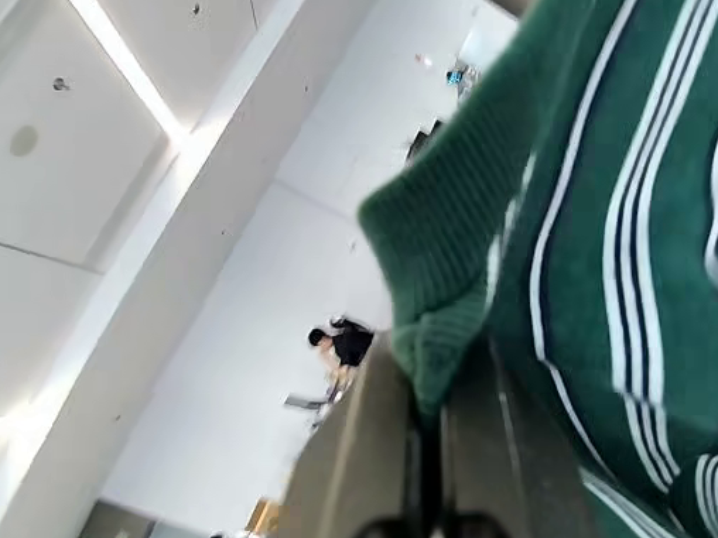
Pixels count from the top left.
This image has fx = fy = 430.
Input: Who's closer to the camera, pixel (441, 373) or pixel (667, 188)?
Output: Pixel (441, 373).
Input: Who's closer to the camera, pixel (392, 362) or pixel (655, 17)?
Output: Pixel (392, 362).
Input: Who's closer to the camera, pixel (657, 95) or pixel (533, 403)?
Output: Pixel (533, 403).
